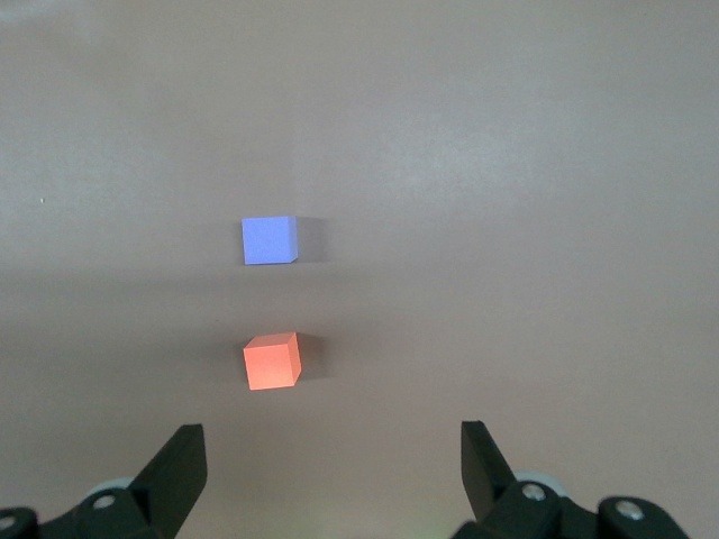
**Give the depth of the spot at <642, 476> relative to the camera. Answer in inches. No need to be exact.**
26 in

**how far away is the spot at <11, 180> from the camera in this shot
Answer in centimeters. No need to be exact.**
62 cm

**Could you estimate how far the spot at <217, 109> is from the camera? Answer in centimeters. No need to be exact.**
60 cm

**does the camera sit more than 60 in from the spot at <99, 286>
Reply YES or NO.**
NO

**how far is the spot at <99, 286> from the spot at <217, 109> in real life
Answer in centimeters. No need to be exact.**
32 cm

